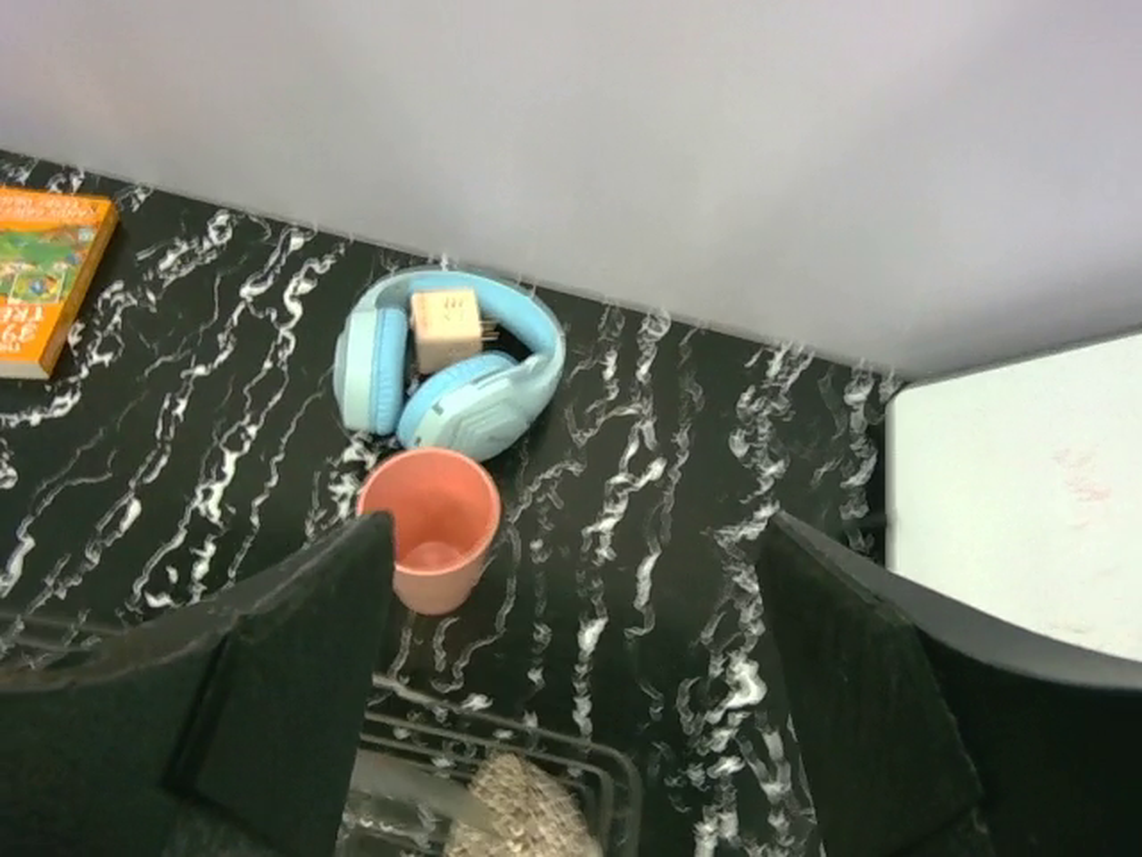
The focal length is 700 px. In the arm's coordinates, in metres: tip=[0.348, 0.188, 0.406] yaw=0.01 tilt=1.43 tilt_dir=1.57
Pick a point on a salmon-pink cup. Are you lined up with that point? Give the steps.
Salmon-pink cup: at (438, 495)
Going straight down, the gripper lands at: (503, 767)
Offset right in the image ≈ -0.057 m
Offset up in the image ≈ 0.166 m
Image right, in the arm's axes = (cos(yaw), sin(yaw)) = (cos(0.01), sin(0.01)) = (1.000, 0.010)
Image up, in the arm's axes = (-sin(yaw), cos(yaw)) = (-0.010, 1.000)
Move = offset right · image right + offset up · image up = -0.057 · (1.000, 0.010) + 0.166 · (-0.010, 1.000) = (-0.059, 0.165) m
New position = tip + move = (0.348, 0.188) + (-0.059, 0.165) = (0.289, 0.353) m
Distance to move = √((-0.059)² + 0.165²) = 0.175 m
Lined up (within 0.02 m)? 0.175 ≥ 0.02, so no
